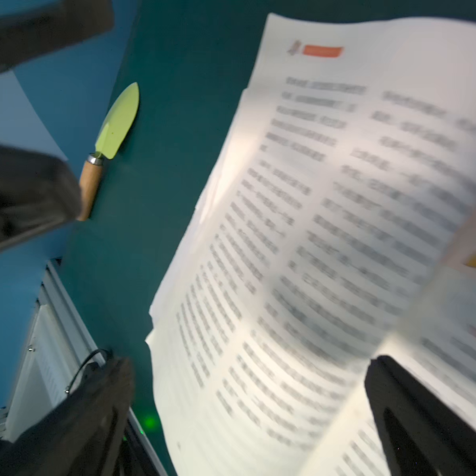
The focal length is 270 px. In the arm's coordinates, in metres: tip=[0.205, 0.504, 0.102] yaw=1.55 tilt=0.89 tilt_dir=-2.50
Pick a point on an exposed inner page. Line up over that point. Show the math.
Exposed inner page: at (393, 116)
Spot straight below the gripper: (327, 344)
Gap right in the picture ~ 0.048 m
Gap up in the picture ~ 0.110 m
Picture right, in the arm's axes = (cos(yaw), sin(yaw)) = (cos(1.55), sin(1.55)) = (0.021, 1.000)
Picture up, in the arm's axes = (-sin(yaw), cos(yaw)) = (-1.000, 0.021)
Move = gap right * picture right + gap up * picture up = 0.048 * (0.021, 1.000) + 0.110 * (-1.000, 0.021) = (-0.109, 0.050) m
Goal = tip + move = (0.205, 0.504) + (-0.109, 0.050) = (0.096, 0.554) m
Length of the move = sqrt((-0.109)**2 + 0.050**2) = 0.120 m
Lined up before moving (within 0.02 m)? 0.120 >= 0.02, so no
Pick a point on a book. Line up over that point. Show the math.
Book: at (406, 223)
Spot straight below the gripper: (327, 344)
Gap right in the picture ~ 0.048 m
Gap up in the picture ~ 0.060 m
Picture right, in the arm's axes = (cos(yaw), sin(yaw)) = (cos(1.55), sin(1.55)) = (0.021, 1.000)
Picture up, in the arm's axes = (-sin(yaw), cos(yaw)) = (-1.000, 0.021)
Move = gap right * picture right + gap up * picture up = 0.048 * (0.021, 1.000) + 0.060 * (-1.000, 0.021) = (-0.059, 0.049) m
Goal = tip + move = (0.205, 0.504) + (-0.059, 0.049) = (0.146, 0.553) m
Length of the move = sqrt((-0.059)**2 + 0.049**2) = 0.077 m
Lined up before moving (within 0.02 m)? 0.077 >= 0.02, so no
